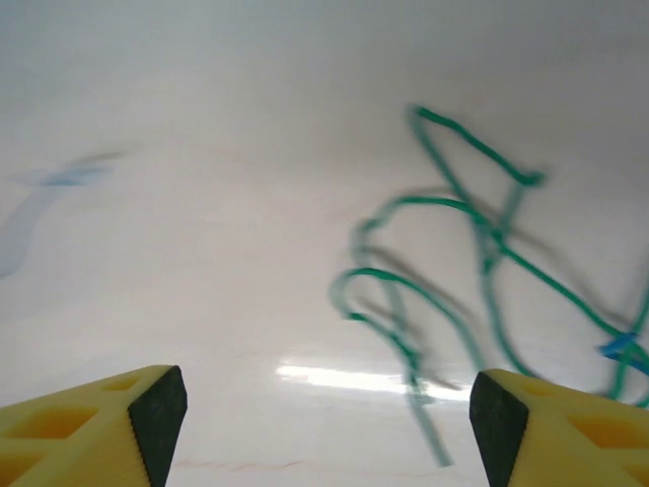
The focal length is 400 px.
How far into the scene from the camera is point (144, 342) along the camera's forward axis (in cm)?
25.2

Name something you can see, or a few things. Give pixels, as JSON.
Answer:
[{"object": "green cables", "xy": [486, 279]}]

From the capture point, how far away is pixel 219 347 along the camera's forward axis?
0.750 feet

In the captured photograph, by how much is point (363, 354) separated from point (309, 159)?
0.323ft

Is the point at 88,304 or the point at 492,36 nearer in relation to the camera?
the point at 492,36

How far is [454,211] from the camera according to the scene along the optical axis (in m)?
0.170

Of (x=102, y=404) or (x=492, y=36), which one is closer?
(x=102, y=404)

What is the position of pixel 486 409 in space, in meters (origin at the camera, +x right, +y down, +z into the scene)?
(0.036, 0.036, 0.086)

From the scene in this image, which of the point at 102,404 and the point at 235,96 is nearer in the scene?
the point at 102,404

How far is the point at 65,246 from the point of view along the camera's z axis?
0.271 metres

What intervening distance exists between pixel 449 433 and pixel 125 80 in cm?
25.8

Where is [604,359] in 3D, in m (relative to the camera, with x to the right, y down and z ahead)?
(0.111, 0.046, 0.155)

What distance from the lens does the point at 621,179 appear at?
0.146 meters

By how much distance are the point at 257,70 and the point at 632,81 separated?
157mm

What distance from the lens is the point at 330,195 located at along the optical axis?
7.54 inches

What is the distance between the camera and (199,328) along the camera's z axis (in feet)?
0.765

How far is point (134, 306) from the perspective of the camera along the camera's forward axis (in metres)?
0.251

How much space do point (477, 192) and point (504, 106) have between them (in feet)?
0.116
